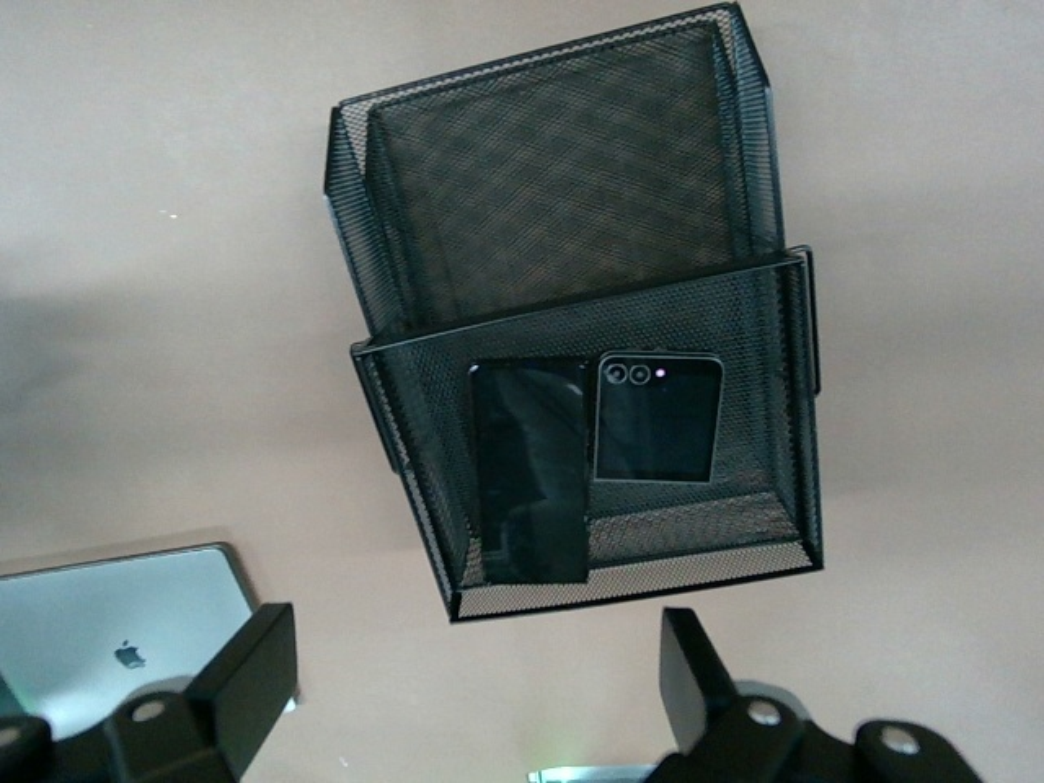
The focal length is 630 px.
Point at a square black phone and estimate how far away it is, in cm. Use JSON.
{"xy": [658, 403], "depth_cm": 36.8}
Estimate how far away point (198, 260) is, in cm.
49.8
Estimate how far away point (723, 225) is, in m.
0.46
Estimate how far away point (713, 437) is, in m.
0.37
